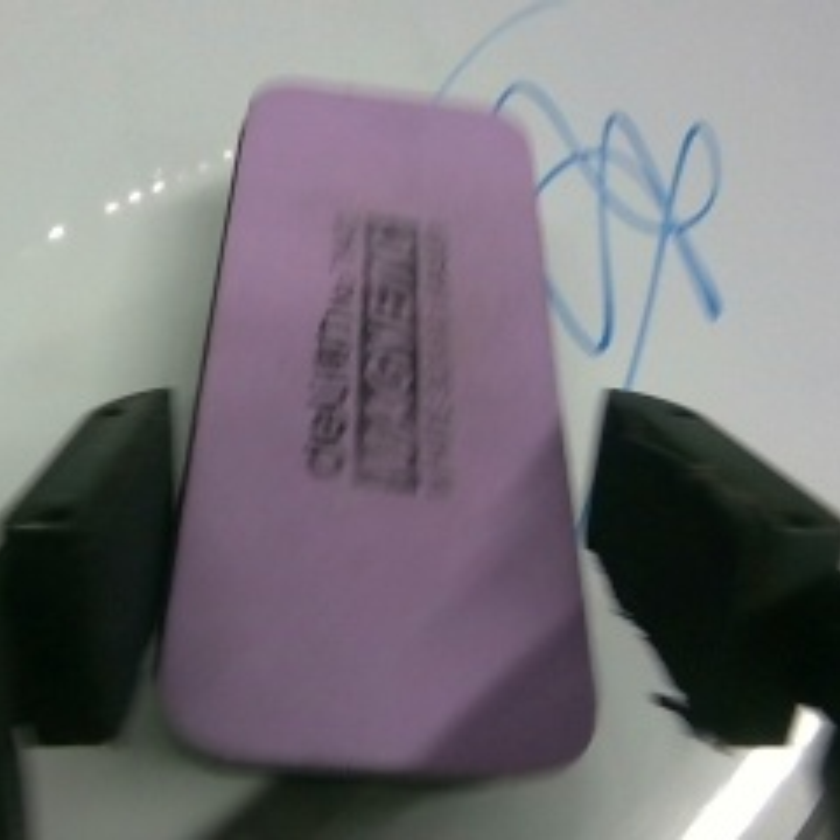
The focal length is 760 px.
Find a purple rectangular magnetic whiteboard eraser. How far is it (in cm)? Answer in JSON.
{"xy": [372, 652], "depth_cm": 8.0}
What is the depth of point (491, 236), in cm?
10.8
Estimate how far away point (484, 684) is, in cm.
8.0
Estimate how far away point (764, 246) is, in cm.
17.0
